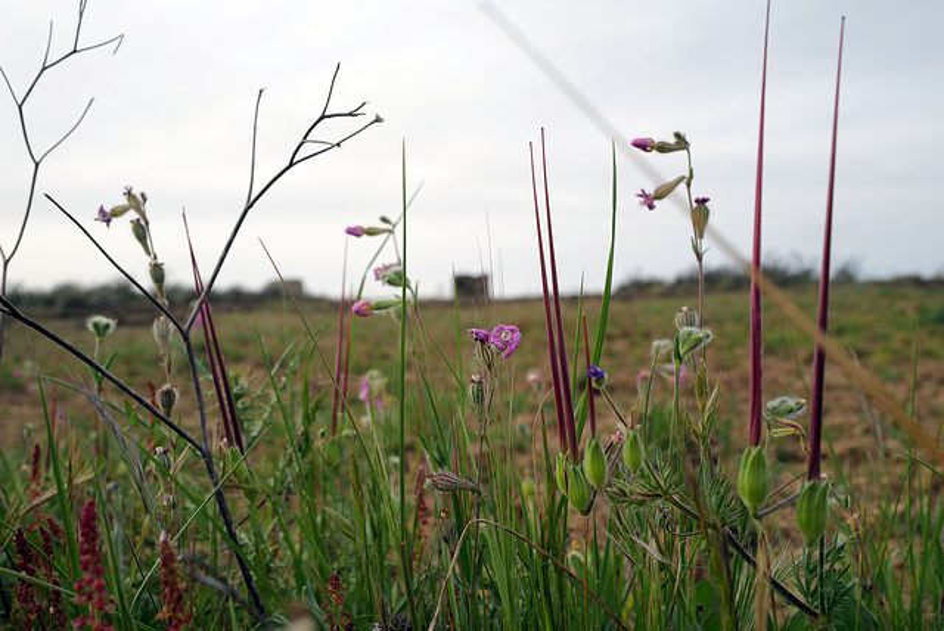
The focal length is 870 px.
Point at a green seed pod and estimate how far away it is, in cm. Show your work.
Pixel: (754, 479)
Edges: (754, 518), (755, 447)
Span in pixels = sqrt((755 - 754)^2 + (518 - 447)^2) = 71 px
Physical span ≈ 1.4 cm
Distance from the camera = focal length * physical span / span in pixels = 870 * 1.4 / 71 = 17.2 cm
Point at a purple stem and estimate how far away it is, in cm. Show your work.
Pixel: (825, 305)
Edges: (811, 478), (842, 18)
Span in pixels = sqrt((842 - 811)^2 + (478 - 18)^2) = 461 px
Physical span ≈ 8.6 cm
Distance from the camera = focal length * physical span / span in pixels = 870 * 8.6 / 461 = 16.2 cm
